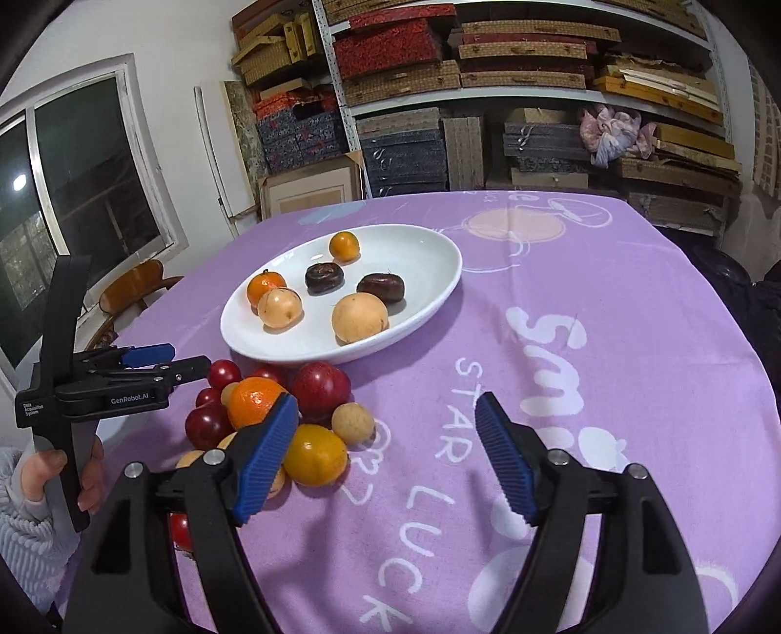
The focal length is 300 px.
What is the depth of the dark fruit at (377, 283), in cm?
27.2
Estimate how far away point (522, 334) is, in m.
0.23
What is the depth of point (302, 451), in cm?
14.9
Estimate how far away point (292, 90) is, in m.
1.28
